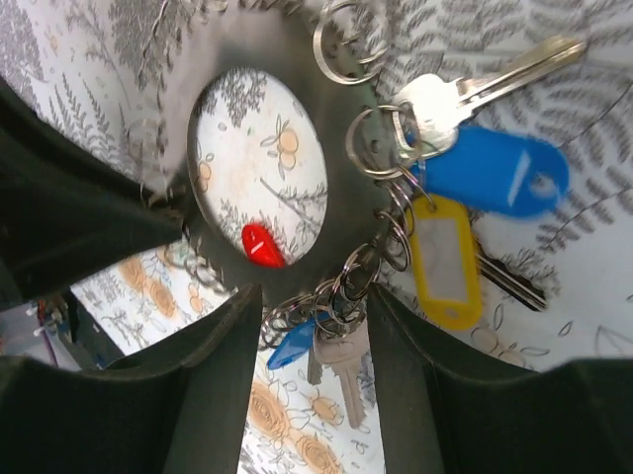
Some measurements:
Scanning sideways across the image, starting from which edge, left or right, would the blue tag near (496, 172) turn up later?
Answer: left
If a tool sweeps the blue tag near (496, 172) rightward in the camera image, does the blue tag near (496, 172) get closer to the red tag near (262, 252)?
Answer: no
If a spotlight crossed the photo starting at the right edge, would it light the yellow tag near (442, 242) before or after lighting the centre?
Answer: before
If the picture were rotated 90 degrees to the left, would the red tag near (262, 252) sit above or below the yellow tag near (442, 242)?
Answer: below
